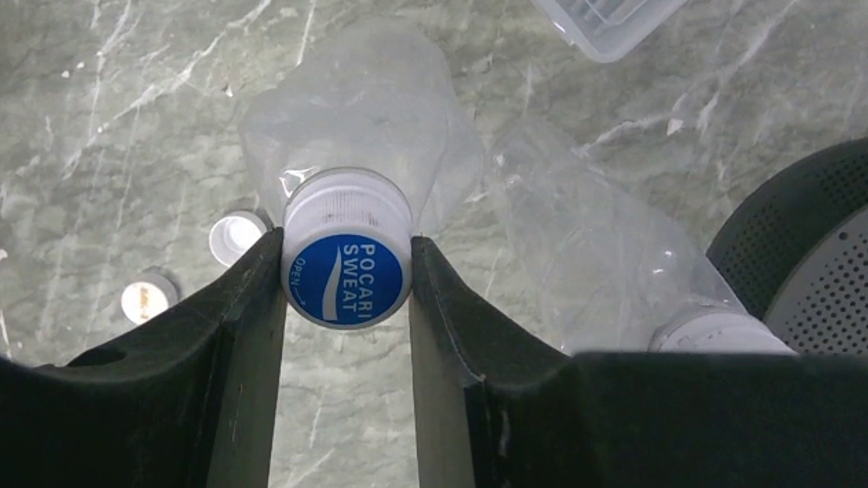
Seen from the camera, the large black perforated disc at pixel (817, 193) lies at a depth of twenty-nine centimetres.
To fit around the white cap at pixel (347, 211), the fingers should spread three centimetres.
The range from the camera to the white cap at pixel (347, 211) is thirteen centimetres.
